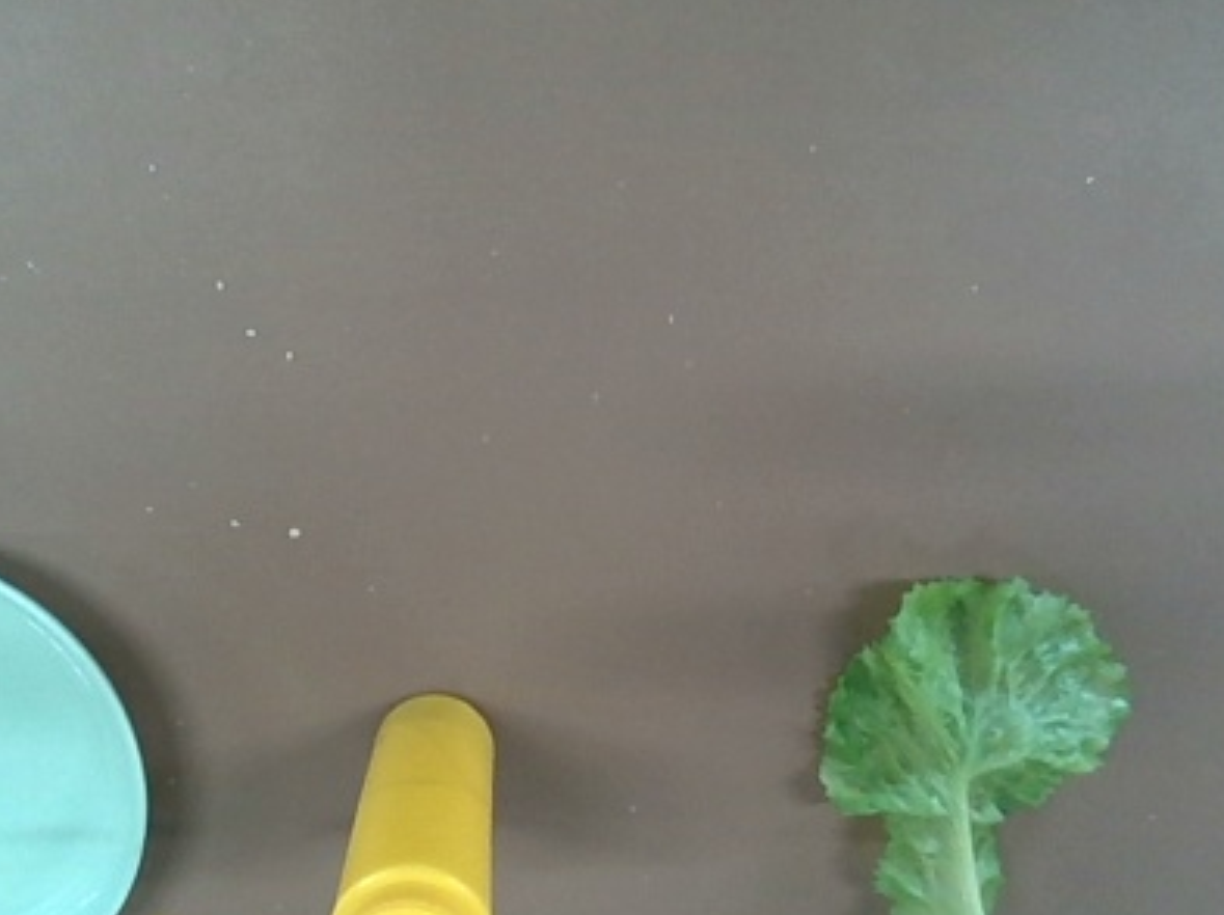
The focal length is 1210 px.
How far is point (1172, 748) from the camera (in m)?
0.493
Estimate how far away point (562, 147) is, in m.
0.426
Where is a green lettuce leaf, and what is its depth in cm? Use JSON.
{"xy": [985, 698], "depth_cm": 46.6}
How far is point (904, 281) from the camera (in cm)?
44.2
